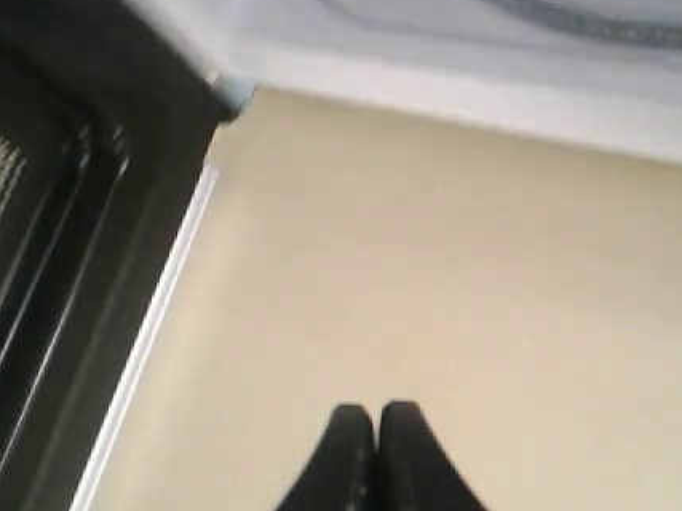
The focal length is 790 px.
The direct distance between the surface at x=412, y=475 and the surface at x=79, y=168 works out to 22.0 cm.
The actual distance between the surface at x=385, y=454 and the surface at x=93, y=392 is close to 22.1 cm.
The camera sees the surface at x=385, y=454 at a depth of 9.8 cm.
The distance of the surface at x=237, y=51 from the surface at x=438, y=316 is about 12.7 cm.
